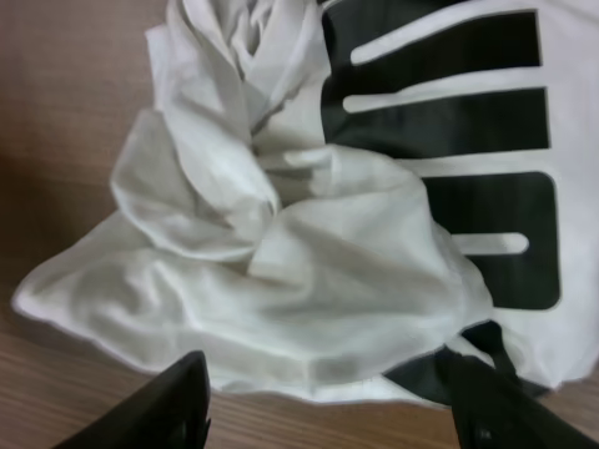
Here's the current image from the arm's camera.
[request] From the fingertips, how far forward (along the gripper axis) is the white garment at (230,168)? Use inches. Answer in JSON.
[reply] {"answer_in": 3.6}
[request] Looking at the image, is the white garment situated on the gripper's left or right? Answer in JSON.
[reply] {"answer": "left"}
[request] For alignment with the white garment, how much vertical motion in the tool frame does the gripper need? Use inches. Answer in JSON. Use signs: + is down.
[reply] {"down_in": -0.8}
